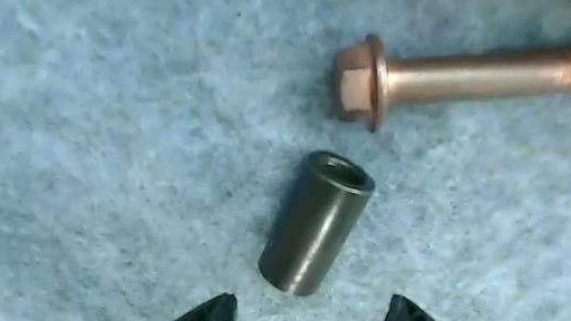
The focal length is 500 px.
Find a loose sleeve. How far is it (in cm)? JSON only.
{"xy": [317, 223], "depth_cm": 12.6}
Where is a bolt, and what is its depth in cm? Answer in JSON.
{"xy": [465, 75], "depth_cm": 10.6}
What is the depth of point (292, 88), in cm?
12.0
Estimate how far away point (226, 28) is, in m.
0.114
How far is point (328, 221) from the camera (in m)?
0.125
